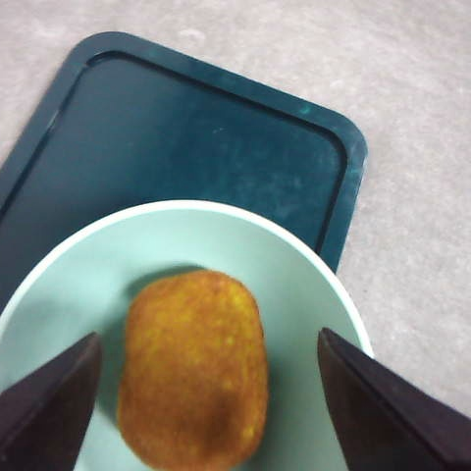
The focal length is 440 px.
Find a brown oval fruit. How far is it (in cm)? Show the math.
Position in the image: (191, 407)
Opposite edges: (123, 370), (267, 370)
Size in the image = 267 - 123 = 144 px
Actual size ~ 5.2 cm
Depth = focal length * actual size / size in the image = 440 * 5.2 / 144 = 15.9 cm
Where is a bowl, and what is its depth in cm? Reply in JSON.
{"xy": [80, 289], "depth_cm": 16.4}
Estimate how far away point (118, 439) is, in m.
0.178
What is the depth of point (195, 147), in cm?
22.9
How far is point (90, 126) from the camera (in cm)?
22.8
